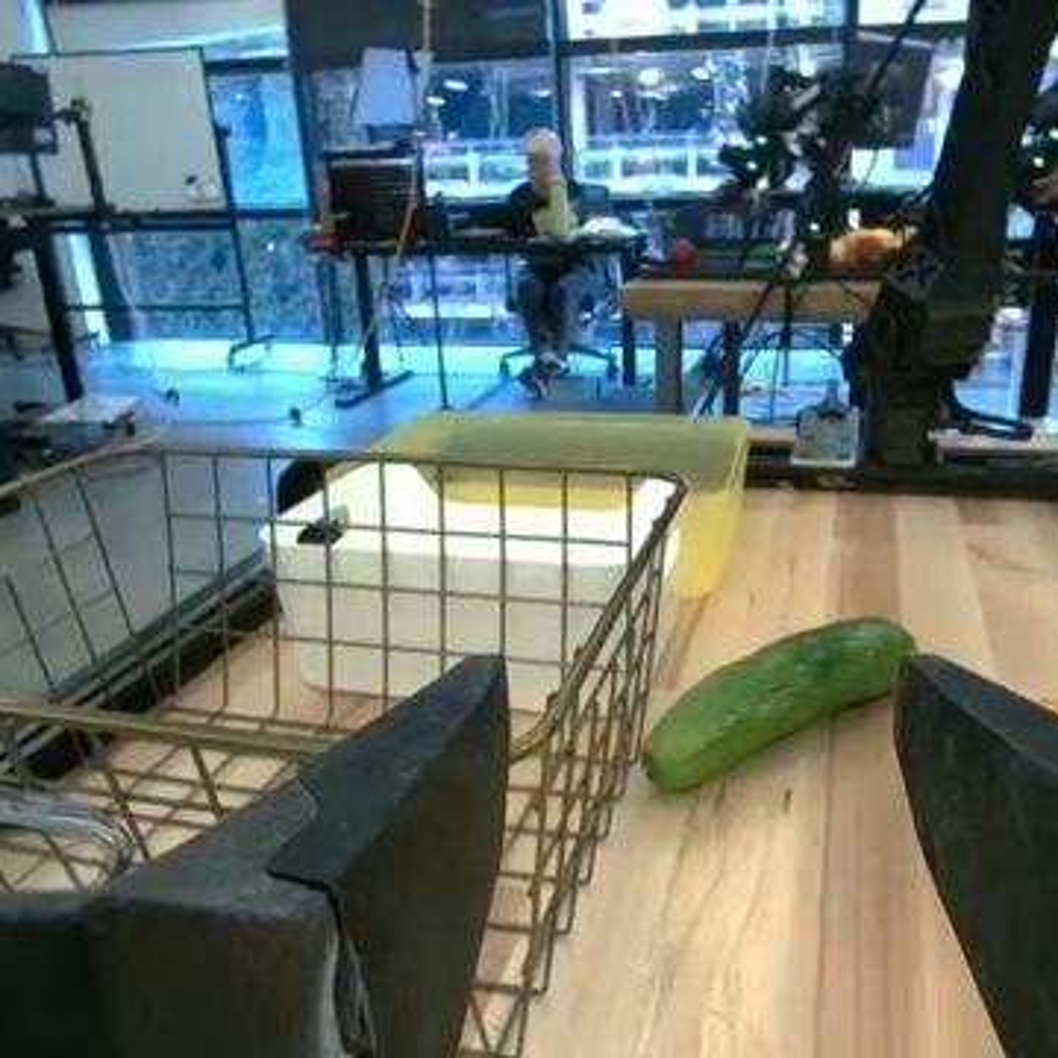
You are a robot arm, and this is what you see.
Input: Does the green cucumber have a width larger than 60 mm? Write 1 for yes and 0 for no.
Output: 0
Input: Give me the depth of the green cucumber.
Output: It's about 421 mm away.
